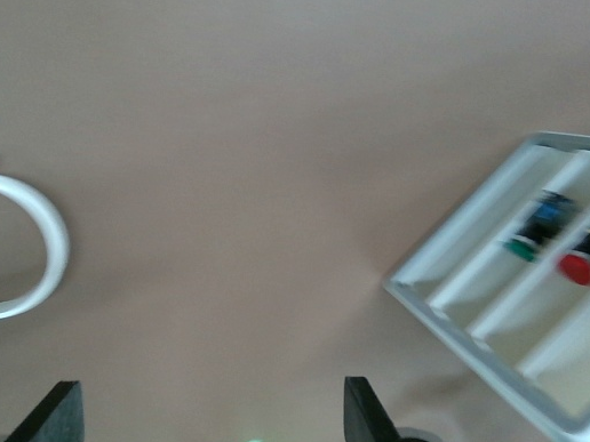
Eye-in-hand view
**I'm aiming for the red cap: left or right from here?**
right

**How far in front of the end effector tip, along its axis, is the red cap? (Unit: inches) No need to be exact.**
11

